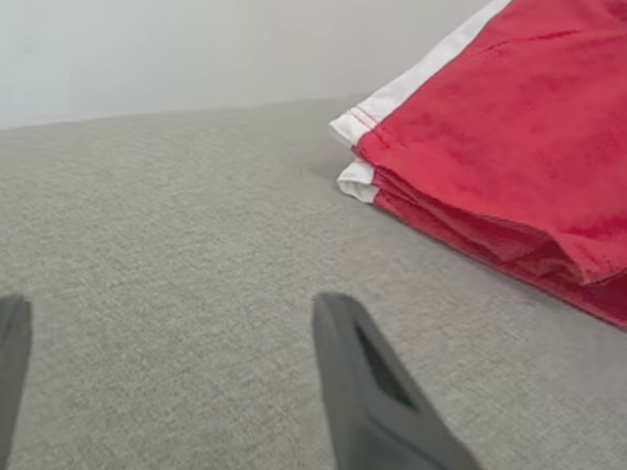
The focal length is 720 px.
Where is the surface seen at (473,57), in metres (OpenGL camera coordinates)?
(0.072, 0.082, -0.354)

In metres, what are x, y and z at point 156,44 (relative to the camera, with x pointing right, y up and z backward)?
(-0.135, 0.165, -0.604)

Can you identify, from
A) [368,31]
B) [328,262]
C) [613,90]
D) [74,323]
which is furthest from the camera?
[368,31]

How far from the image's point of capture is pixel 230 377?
0.195 m

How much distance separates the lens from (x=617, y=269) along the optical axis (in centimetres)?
29.2

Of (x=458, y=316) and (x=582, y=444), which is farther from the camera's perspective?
(x=458, y=316)

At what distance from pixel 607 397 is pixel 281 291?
4.32 inches

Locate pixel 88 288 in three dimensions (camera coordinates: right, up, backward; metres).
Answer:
(-0.070, -0.017, -0.214)

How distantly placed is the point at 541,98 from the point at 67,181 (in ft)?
0.688

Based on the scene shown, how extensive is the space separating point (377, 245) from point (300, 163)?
91 mm

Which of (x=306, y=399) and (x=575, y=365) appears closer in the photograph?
(x=306, y=399)

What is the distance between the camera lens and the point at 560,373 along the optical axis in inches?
10.00

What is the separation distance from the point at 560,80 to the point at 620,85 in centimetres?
2.3

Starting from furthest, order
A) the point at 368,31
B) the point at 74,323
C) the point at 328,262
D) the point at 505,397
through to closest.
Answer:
the point at 368,31 → the point at 328,262 → the point at 505,397 → the point at 74,323

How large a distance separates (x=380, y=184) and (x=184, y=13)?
1.150 feet

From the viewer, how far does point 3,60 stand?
505 millimetres

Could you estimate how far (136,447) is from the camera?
0.531 feet

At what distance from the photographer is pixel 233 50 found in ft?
2.207

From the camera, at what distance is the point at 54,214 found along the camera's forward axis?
25.4cm

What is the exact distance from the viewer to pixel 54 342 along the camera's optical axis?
18.6 cm

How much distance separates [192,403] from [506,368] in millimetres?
112

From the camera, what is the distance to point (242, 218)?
0.962 feet
